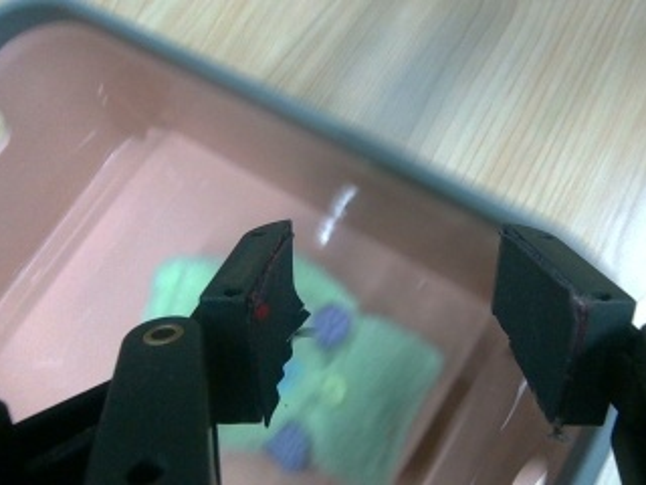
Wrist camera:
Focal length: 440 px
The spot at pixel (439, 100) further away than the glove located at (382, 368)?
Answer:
yes
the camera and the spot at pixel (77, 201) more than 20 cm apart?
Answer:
yes
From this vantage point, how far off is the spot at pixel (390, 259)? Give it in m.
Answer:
roughly 0.209 m
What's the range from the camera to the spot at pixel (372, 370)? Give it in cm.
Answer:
roughly 16.0 cm
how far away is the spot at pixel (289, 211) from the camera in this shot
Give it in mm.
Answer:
roughly 228 mm
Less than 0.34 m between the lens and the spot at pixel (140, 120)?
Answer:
yes
